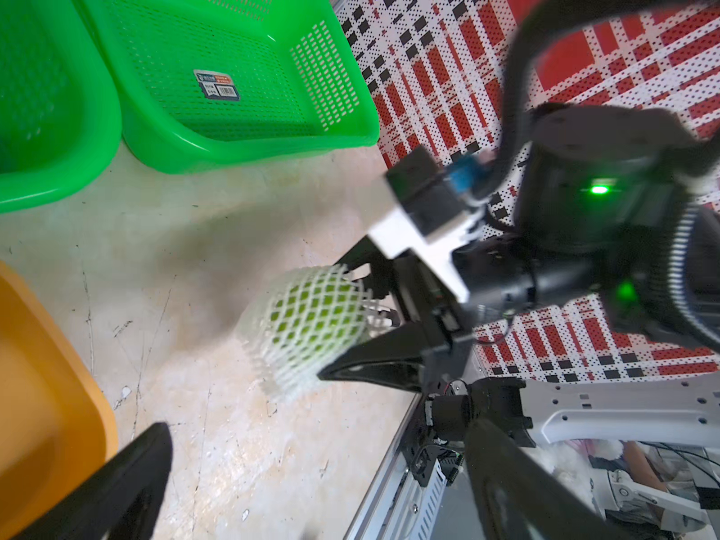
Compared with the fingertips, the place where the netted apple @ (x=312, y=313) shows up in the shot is higher.
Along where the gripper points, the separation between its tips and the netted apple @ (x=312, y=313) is 109 millimeters.
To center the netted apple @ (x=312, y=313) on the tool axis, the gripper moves 4 millimeters to the left and 32 millimeters down.
